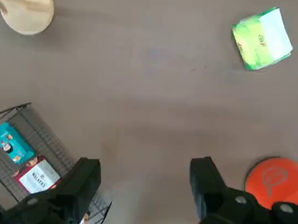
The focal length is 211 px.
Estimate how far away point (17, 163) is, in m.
0.64
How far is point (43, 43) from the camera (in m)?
0.60
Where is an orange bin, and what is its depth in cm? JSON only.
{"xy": [288, 185], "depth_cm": 48.1}
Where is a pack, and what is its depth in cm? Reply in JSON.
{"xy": [262, 40], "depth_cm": 51.0}
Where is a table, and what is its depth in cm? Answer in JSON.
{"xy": [147, 83], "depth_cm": 60.2}
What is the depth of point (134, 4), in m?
0.58
